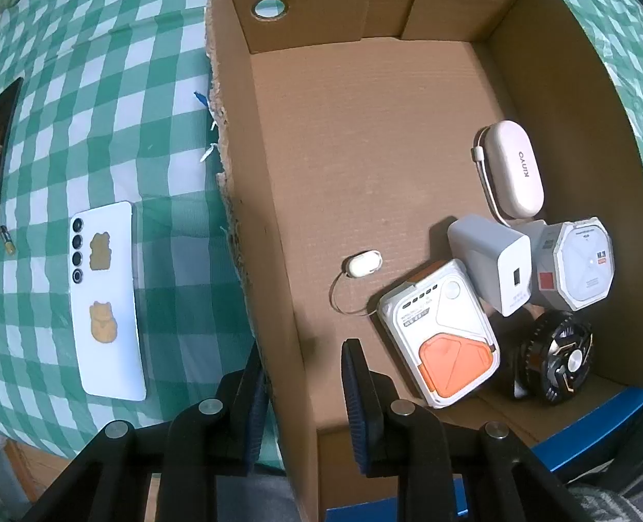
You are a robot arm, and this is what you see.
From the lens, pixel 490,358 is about 0.184 meters away.
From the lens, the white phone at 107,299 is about 0.209 meters away.
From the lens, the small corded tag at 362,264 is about 0.203 meters away.
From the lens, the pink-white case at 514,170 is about 0.190 meters away.
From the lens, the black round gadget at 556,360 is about 0.147 meters away.
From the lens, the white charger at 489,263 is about 0.160 meters away.
